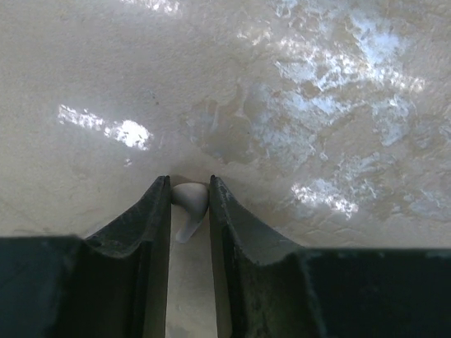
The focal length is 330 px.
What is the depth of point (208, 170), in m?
0.151
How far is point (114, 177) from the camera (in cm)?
15.8
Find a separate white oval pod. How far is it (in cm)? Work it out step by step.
Pixel: (190, 196)
Endpoints: (190, 182), (190, 238)
Apparent size = 238 - 182 = 56 px
True size ≈ 2.8 cm
Depth = focal length * true size / apparent size = 330 * 2.8 / 56 = 16.5 cm
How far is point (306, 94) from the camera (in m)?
0.138
